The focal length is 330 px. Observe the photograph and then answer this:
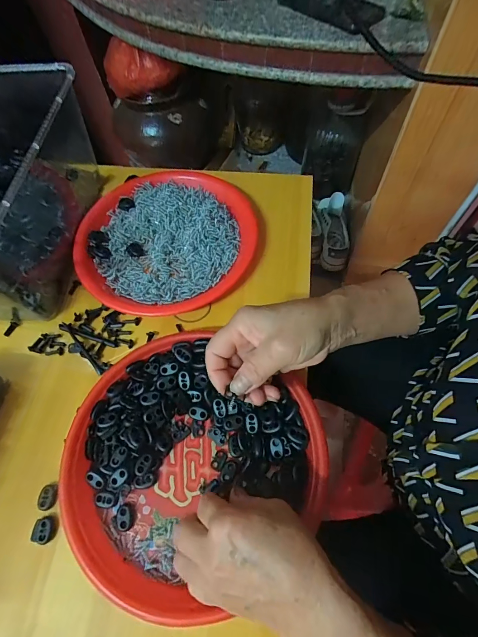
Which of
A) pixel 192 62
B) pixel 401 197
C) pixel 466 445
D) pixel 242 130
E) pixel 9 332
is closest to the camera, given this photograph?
pixel 466 445

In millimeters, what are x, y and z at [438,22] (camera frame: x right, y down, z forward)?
(293, -435, 486)

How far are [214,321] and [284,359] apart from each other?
158 millimetres

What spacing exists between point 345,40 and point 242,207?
31.5cm

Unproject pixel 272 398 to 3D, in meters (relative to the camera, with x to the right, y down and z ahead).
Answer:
(0.029, 0.069, 0.283)

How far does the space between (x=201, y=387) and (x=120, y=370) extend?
8.6cm

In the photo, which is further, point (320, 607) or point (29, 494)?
point (29, 494)

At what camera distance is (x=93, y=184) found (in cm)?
48.5

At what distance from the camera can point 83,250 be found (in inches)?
16.55

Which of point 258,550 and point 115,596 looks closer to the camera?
point 258,550

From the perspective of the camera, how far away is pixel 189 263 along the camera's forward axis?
1.352 feet

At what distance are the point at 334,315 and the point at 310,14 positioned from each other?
53.7 cm

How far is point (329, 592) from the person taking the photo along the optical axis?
0.205m

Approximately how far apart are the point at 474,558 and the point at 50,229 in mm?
509

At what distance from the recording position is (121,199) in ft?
1.477

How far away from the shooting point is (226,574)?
216mm

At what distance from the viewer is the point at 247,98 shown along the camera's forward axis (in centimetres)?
89.1

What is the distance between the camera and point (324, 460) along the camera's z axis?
295 mm

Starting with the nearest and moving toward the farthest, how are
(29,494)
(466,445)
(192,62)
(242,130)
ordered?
1. (466,445)
2. (29,494)
3. (192,62)
4. (242,130)

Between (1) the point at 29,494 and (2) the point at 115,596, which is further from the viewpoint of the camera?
(1) the point at 29,494

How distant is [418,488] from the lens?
1.075 feet

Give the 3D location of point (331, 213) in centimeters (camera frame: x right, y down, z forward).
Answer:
(28.3, -32.1, 101.5)

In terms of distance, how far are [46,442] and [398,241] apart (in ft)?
2.698
